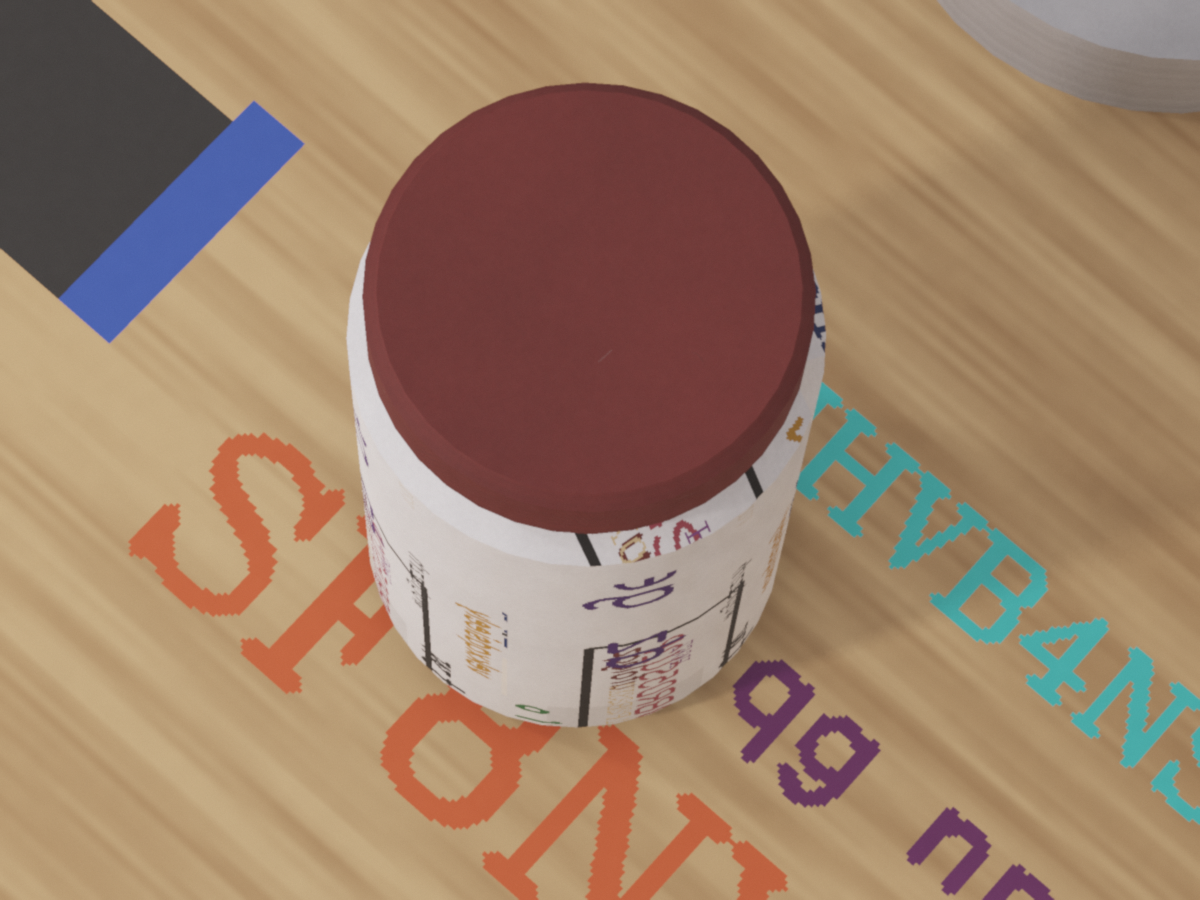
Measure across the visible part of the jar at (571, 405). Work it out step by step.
Physical span ≈ 6.6 cm
Edges: (356, 427), (821, 380)
Apparent span = √((821 − 356)² + (427 − 380)²) = 467 px
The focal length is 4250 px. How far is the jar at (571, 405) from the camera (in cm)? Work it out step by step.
Distance = focal length × physical span ÷ apparent span = 4250 × 6.6 ÷ 467 = 60.1 cm
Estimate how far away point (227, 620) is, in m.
0.699
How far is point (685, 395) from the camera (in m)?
0.581
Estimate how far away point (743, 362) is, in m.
0.583
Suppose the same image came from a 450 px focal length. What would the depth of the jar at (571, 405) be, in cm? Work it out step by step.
Distance = focal length × physical span ÷ apparent span = 450 × 6.6 ÷ 467 = 6.4 cm
